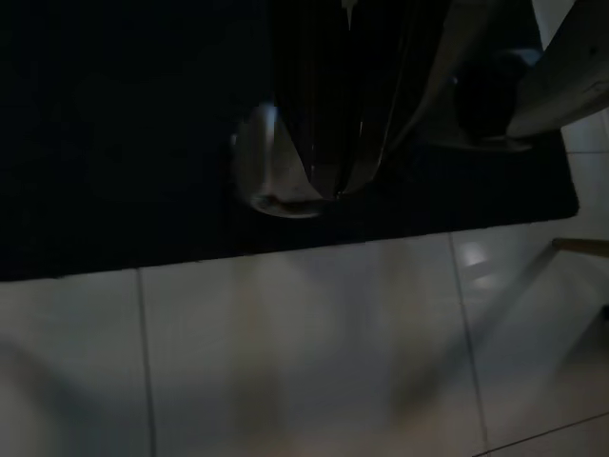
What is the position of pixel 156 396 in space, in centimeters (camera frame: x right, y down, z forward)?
(-21.7, 23.8, 55.4)

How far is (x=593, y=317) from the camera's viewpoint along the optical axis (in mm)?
834

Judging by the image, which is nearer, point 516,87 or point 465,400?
point 516,87

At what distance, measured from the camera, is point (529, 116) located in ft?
1.15

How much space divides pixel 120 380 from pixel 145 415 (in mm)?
63

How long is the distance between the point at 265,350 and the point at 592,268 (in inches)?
29.83

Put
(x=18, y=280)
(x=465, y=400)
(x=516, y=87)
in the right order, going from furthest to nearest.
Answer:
(x=465, y=400), (x=18, y=280), (x=516, y=87)

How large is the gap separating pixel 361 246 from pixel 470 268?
0.798 feet

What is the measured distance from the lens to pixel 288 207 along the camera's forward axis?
0.39 metres

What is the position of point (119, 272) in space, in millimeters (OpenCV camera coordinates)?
(-276, 57, 565)

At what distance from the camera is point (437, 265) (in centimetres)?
71.6

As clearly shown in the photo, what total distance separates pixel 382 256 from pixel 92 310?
1.550ft

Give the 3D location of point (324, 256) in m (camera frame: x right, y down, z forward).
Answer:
(0.036, 0.037, 0.648)

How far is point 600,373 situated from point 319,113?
41.71 inches

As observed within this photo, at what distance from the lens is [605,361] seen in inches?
32.96

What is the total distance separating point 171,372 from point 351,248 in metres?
0.35

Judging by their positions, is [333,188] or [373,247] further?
[373,247]

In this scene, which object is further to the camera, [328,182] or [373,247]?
[373,247]

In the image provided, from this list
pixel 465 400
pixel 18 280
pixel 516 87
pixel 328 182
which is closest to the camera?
pixel 328 182

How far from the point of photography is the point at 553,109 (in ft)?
1.07

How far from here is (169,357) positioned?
567 millimetres

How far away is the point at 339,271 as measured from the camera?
2.136 ft

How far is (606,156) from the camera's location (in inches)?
34.87
